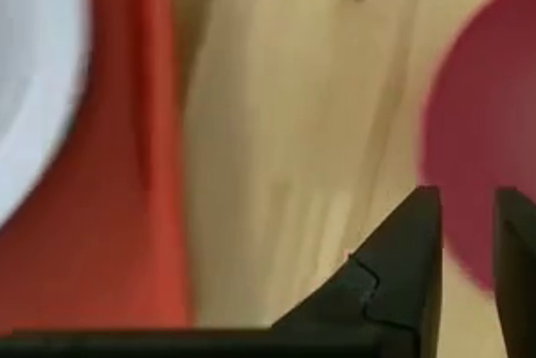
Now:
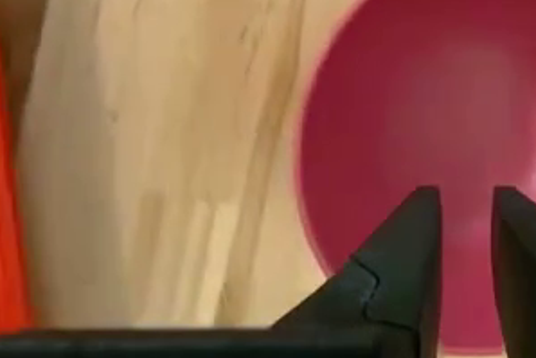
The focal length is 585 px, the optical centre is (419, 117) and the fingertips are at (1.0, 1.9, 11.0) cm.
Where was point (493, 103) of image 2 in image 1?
out of view
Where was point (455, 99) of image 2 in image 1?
out of view
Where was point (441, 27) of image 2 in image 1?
[534, 41]
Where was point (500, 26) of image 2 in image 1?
out of view
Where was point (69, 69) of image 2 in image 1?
[219, 74]
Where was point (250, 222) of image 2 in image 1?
[361, 208]
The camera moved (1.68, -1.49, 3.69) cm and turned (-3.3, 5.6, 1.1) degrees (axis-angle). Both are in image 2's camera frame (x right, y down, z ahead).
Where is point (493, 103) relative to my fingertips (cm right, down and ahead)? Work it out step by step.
In image 1: out of view, so can't triangulate
Depth by eye ~ 26.7 cm
Right of the camera = (x - centre x) * depth / focal length = (493 - 419) * 26.7 / 585 = 3.4 cm
Down from the camera = (y - centre y) * depth / focal length = (103 - 117) * 26.7 / 585 = -0.6 cm
From the fingertips = (right, down, depth) - fingertips = (3.4, -0.6, 26.7) - (1.0, 1.9, 11.0) = (2.4, -2.5, 15.7) cm
Between the fingers? no
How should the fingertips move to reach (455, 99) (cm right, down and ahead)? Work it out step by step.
In image 1: out of view, so can't triangulate
Depth by eye ~ 26.1 cm
Right of the camera = (x - centre x) * depth / focal length = (455 - 419) * 26.1 / 585 = 1.6 cm
Down from the camera = (y - centre y) * depth / focal length = (99 - 117) * 26.1 / 585 = -0.8 cm
From the fingertips = (right, down, depth) - fingertips = (1.6, -0.8, 26.1) - (1.0, 1.9, 11.0) = (0.6, -2.7, 15.1) cm
Between the fingers? no
